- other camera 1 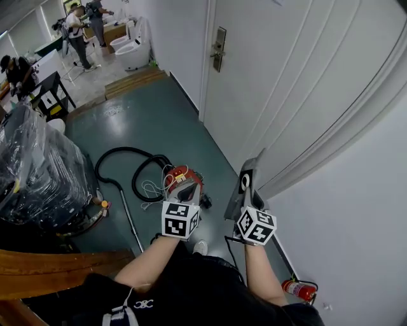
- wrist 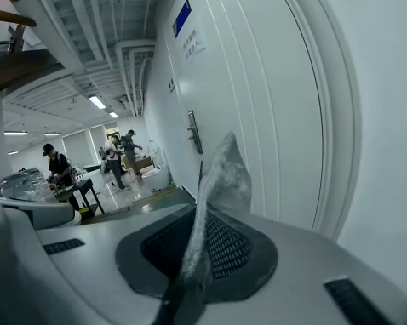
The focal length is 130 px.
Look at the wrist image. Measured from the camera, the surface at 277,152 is 0.43 m away.
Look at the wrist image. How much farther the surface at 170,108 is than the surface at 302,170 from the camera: 1.01 m.
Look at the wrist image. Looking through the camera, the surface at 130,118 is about 4.07 m away.
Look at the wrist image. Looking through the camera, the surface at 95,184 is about 3.74 m away.
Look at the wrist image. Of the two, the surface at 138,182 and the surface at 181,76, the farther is the surface at 138,182.
